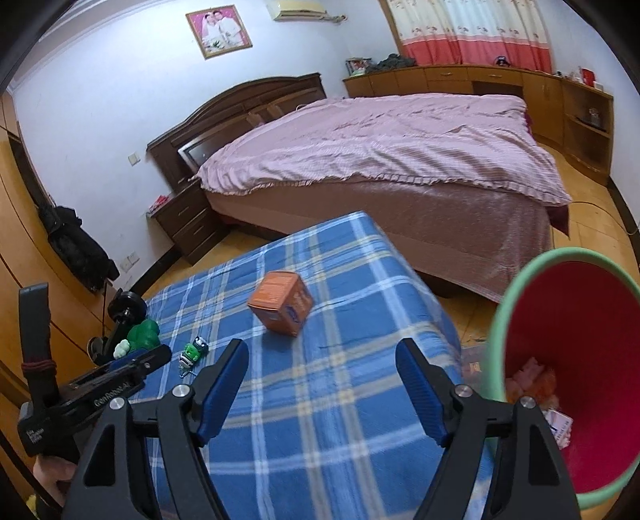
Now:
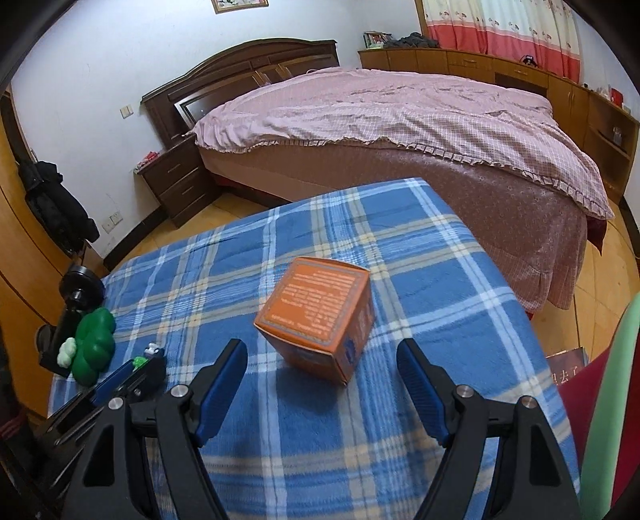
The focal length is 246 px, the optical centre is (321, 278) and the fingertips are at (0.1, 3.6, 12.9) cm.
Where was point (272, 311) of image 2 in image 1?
[255, 297]
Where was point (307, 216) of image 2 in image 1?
[283, 249]
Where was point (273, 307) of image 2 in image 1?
[256, 295]
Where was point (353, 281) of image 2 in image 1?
[290, 279]
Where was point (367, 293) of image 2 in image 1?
[299, 284]
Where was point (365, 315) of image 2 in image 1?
[300, 296]
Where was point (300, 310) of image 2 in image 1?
[267, 294]
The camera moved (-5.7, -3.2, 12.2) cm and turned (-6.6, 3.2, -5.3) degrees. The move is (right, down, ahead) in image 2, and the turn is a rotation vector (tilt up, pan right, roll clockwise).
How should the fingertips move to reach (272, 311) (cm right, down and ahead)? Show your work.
In image 1: (255, 297)
Lens distortion: small
With the camera's turn undone = (255, 297) rotated by (6.6, -3.2, 5.3) degrees = (240, 262)
Parallax in y = 262 - 311 = -49 px
Pixels from centre = 262 - 278 = -16 px
Depth = (focal length · move down - pixels from centre · move ahead) / parallax = (246 · (-3.2) - (-16) · 12.2) / (-49) = (-787.2 - (-195.2)) / (-49) = -592 / (-49) = 12.1 cm
Right of the camera = (x - centre x) · depth / focal length = (272 - 321) · 12.1 / 246 = -2.4 cm
Down from the camera = (y - centre y) · depth / focal length = (311 - 278) · 12.1 / 246 = 1.6 cm
Offset = (right, down, depth) - fingertips = (-2.4, 1.6, 12.1) - (0.1, 3.6, 12.9) = (-2.5, -2.0, -0.8) cm
Would closing now pinch that exact spot? no
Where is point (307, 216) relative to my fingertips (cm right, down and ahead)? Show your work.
In image 1: (283, 249)
Lens distortion: small
With the camera's turn undone = (283, 249) rotated by (6.6, -3.2, 5.3) degrees = (272, 215)
Parallax in x = 272 - 307 = -35 px
Pixels from centre = 272 - 321 = -49 px
Depth = (focal length · move right - pixels from centre · move ahead) / parallax = (246 · (-5.7) - (-49) · 12.2) / (-35) = (-1402.2 - (-597.8)) / (-35) = -804.4 / (-35) = 23.0 cm
Right of the camera = (x - centre x) · depth / focal length = (307 - 321) · 23.0 / 246 = -1.3 cm
Down from the camera = (y - centre y) · depth / focal length = (216 - 278) · 23.0 / 246 = -5.8 cm
Offset = (right, down, depth) - fingertips = (-1.3, -5.8, 23.0) - (0.1, 3.6, 12.9) = (-1.4, -9.4, 10.1) cm
Would closing now pinch that exact spot? no
